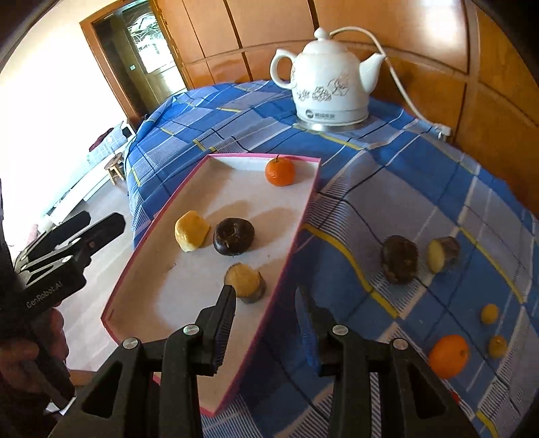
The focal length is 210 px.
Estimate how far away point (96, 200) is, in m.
1.679
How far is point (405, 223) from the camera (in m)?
0.204
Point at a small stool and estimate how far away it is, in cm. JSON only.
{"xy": [115, 167], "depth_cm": 152.1}
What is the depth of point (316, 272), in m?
0.183
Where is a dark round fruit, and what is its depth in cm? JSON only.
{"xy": [233, 236], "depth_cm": 21.4}
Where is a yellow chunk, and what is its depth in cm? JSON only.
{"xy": [191, 231], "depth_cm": 23.4}
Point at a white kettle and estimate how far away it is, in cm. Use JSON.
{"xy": [328, 81], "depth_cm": 25.8}
